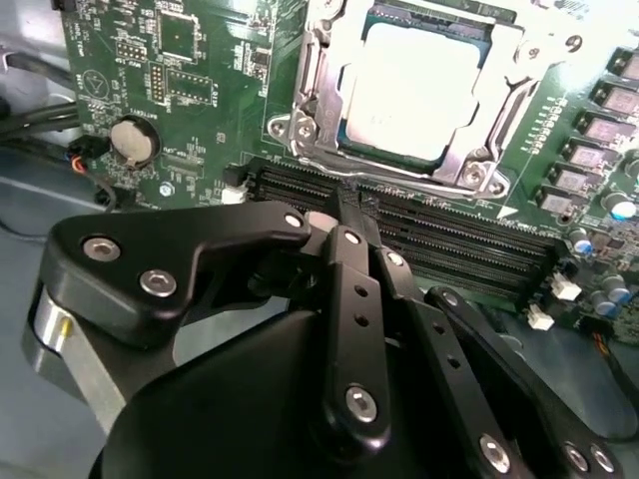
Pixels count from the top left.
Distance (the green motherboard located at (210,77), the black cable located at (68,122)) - 4 inches
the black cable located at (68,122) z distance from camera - 8 inches
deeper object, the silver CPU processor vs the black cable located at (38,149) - The black cable
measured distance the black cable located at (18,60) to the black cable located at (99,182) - 3 inches
